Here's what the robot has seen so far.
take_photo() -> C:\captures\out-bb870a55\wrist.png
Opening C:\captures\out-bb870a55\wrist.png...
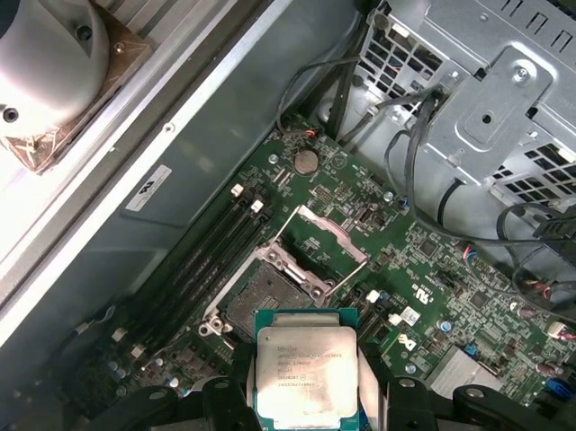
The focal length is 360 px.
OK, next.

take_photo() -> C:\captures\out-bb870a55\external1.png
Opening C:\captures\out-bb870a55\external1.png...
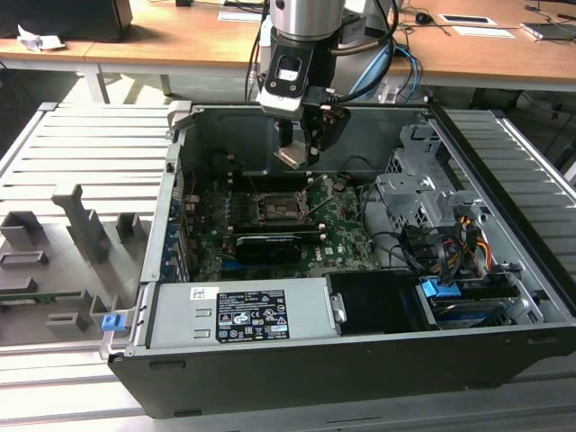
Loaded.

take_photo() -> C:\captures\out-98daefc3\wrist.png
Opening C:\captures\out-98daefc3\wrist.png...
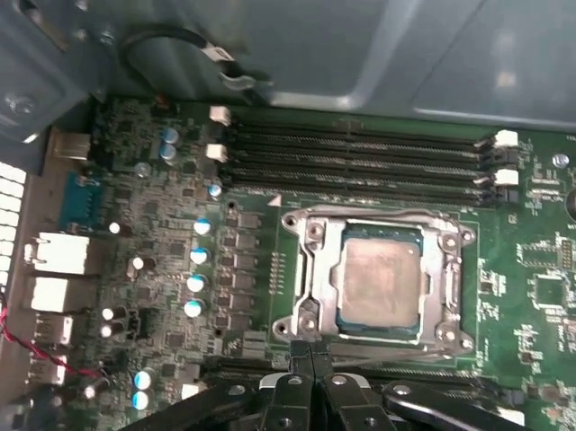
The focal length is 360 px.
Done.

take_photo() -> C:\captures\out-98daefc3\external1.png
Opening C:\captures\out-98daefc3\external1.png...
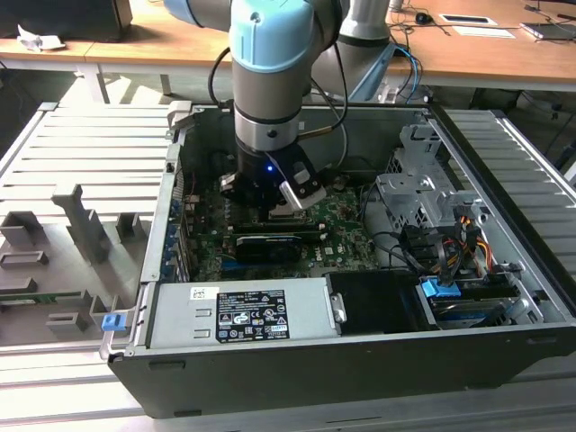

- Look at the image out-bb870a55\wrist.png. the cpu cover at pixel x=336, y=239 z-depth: 29.5 cm
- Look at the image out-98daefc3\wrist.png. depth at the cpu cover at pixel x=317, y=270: 18.1 cm
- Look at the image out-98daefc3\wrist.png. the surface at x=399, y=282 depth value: 17.8 cm
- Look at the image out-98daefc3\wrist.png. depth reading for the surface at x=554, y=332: 18.3 cm
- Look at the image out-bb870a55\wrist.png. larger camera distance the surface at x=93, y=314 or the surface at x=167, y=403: the surface at x=93, y=314
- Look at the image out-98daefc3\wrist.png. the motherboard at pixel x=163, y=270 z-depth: 18.5 cm
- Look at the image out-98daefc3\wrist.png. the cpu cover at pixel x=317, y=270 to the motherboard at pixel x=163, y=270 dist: 7.9 cm
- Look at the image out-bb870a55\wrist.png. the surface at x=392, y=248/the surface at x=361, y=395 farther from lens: the surface at x=392, y=248
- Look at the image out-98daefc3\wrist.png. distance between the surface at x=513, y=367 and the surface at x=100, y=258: 21.4 cm
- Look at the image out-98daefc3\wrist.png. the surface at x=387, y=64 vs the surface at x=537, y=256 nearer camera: the surface at x=387, y=64
